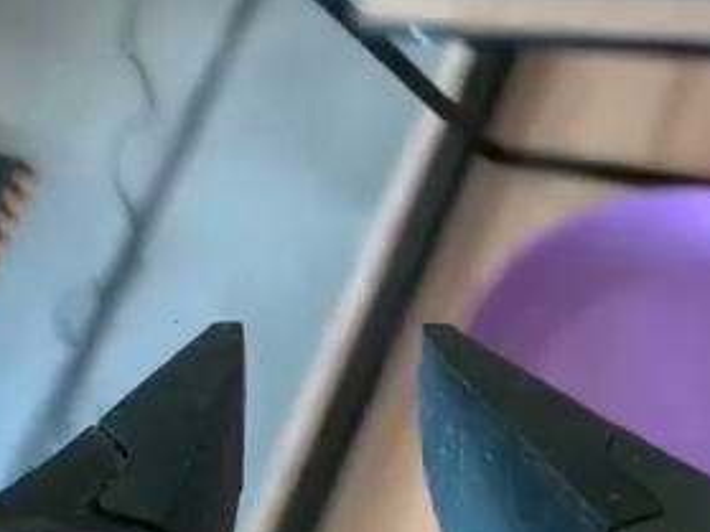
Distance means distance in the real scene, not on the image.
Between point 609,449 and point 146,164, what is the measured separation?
2.086 metres

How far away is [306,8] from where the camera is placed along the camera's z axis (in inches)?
76.75

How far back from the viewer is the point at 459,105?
1.381 ft

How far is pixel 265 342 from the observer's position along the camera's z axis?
64.51 inches

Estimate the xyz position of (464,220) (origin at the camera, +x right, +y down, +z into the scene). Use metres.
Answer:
(0.057, -0.025, 0.452)

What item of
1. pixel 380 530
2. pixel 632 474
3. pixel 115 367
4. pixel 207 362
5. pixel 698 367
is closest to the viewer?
pixel 632 474

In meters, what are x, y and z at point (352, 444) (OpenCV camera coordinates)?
(-0.003, 0.092, 0.438)

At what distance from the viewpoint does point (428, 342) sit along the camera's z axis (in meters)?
0.103

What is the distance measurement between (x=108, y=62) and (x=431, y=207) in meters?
2.124

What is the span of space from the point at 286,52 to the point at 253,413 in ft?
2.808

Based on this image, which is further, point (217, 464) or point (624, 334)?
point (624, 334)

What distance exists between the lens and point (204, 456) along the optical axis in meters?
0.071

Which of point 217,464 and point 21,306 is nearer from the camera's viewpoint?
point 217,464

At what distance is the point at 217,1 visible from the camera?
216.5cm

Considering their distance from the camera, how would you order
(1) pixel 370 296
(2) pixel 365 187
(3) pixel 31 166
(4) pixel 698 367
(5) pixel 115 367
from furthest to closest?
(3) pixel 31 166
(5) pixel 115 367
(2) pixel 365 187
(1) pixel 370 296
(4) pixel 698 367

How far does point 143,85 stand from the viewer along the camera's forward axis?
2193 mm

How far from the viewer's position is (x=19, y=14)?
2783mm

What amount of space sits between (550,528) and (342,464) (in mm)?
375

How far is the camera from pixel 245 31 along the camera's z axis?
6.694ft

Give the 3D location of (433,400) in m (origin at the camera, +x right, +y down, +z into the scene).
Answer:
(0.009, 0.015, 0.096)

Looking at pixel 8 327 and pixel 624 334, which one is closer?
pixel 624 334

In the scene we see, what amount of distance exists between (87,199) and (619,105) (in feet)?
6.265

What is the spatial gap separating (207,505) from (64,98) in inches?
99.75
